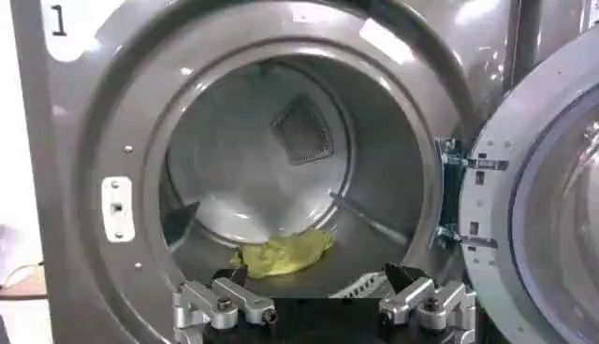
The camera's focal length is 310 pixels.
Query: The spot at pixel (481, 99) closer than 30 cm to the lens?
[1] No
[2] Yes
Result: 2
